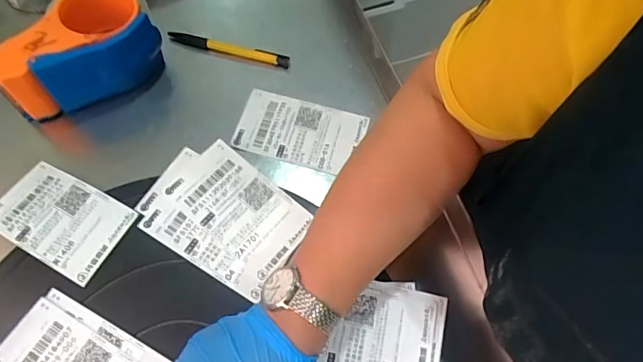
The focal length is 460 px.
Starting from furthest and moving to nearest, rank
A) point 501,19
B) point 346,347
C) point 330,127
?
point 330,127 → point 346,347 → point 501,19

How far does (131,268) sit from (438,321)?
26.8cm

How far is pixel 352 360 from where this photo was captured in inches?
14.49

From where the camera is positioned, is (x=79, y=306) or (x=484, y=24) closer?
(x=484, y=24)

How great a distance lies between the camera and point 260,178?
434 millimetres

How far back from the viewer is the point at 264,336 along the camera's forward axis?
0.934ft

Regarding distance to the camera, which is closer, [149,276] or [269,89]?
[149,276]

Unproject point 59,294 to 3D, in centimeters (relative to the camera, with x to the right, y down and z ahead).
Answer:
(-22.3, 9.6, 38.8)

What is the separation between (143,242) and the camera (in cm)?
40.8

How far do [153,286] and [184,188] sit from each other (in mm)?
93

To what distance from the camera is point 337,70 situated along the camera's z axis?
0.523 m

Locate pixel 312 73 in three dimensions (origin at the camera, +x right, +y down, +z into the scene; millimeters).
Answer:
(-10, -122, 519)

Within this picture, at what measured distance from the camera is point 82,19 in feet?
1.543

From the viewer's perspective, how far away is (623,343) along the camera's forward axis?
193mm

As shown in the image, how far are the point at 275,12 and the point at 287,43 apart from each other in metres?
0.046

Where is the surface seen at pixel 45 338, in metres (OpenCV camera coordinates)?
(-0.225, 0.129, 0.371)

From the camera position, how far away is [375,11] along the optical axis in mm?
1137

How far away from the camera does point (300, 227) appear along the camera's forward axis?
414 millimetres

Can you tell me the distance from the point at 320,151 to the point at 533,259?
269mm

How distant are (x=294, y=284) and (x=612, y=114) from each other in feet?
0.668

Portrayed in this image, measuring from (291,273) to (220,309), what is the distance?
10.9cm

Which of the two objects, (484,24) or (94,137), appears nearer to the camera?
(484,24)

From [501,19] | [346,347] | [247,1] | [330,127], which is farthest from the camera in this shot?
[247,1]
